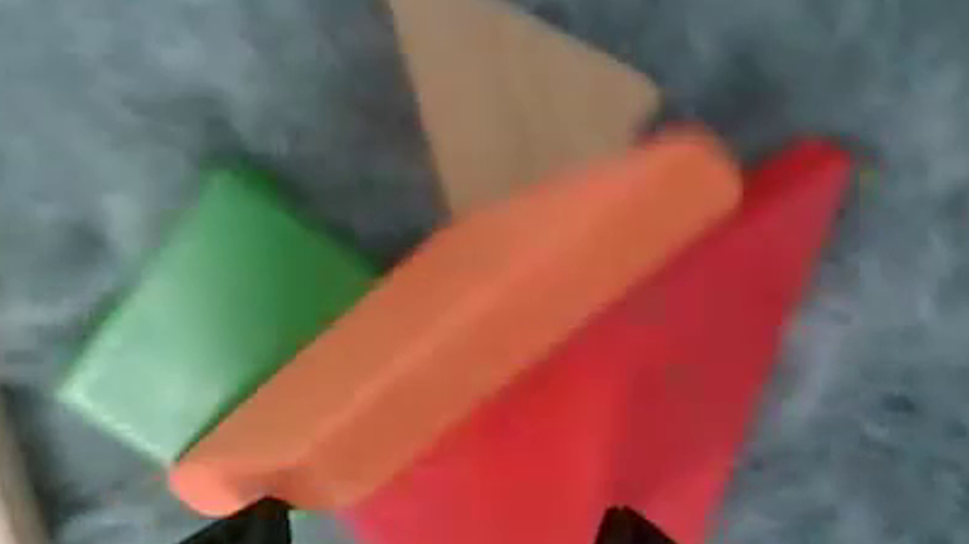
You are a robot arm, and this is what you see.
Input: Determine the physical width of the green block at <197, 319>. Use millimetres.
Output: I'd estimate 20 mm.
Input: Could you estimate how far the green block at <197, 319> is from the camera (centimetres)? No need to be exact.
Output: Maybe 13 cm.
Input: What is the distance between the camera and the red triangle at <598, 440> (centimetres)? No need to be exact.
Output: Roughly 13 cm.
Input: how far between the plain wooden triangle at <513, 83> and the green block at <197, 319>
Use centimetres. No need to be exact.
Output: Just about 4 cm.
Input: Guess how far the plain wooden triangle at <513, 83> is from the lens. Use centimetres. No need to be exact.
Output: Approximately 12 cm.
